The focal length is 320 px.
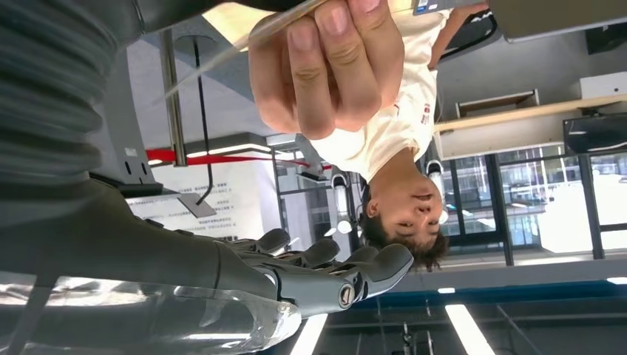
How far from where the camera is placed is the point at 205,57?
99.00 inches

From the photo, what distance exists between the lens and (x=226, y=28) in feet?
2.042
